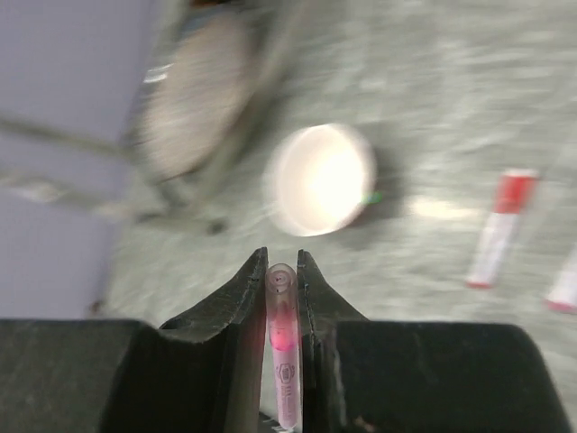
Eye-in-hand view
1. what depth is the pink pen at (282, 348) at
150 millimetres
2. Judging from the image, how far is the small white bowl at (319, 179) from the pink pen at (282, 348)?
284 millimetres
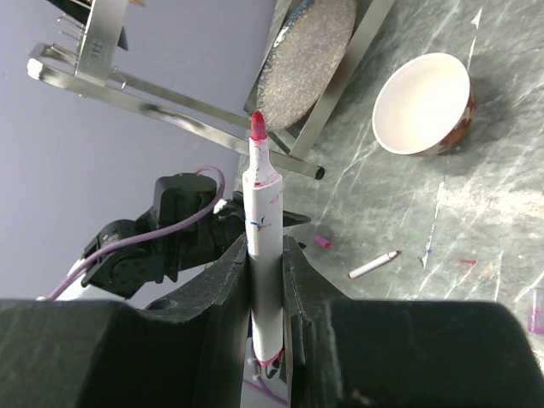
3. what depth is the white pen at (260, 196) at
107 millimetres
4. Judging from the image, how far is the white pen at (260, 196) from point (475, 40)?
425 millimetres
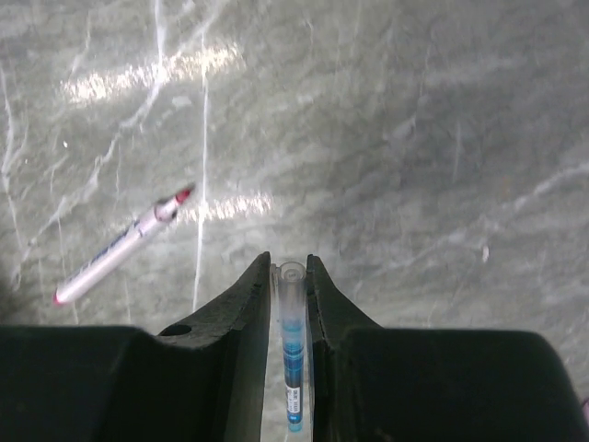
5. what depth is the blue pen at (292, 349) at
162 millimetres
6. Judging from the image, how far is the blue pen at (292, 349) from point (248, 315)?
85 millimetres
